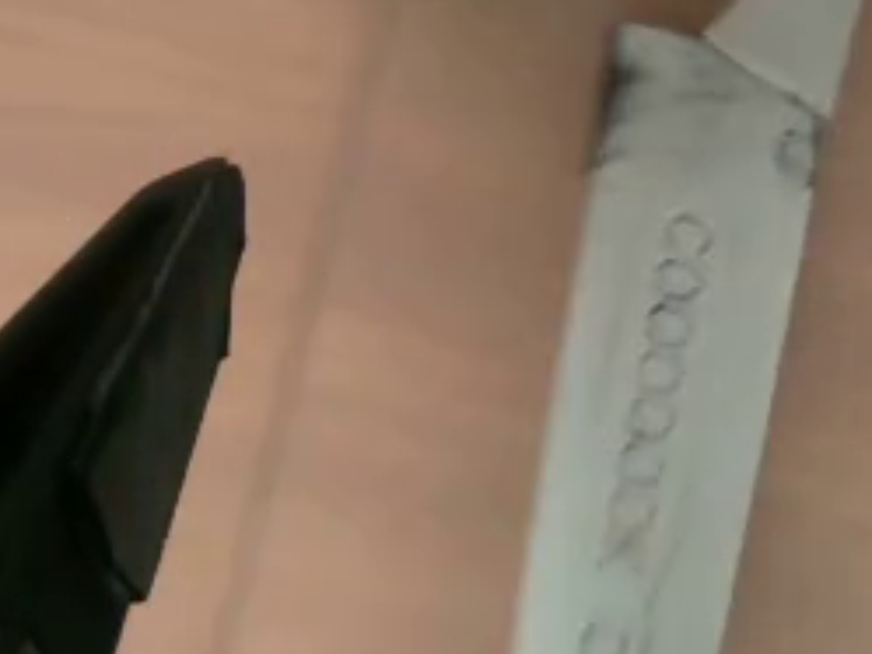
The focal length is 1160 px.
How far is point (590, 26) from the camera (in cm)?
24.3
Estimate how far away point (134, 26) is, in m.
0.241
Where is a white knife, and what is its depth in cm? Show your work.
Location: (723, 96)
Opposite edges: (592, 165), (806, 219)
Size in pixels = sqrt((806 - 592)**2 + (219 - 165)**2) = 221 px
Physical size ~ 4.5 cm
Depth = focal length * physical size / size in pixels = 1160 * 4.5 / 221 = 23.6 cm
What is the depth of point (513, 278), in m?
0.238
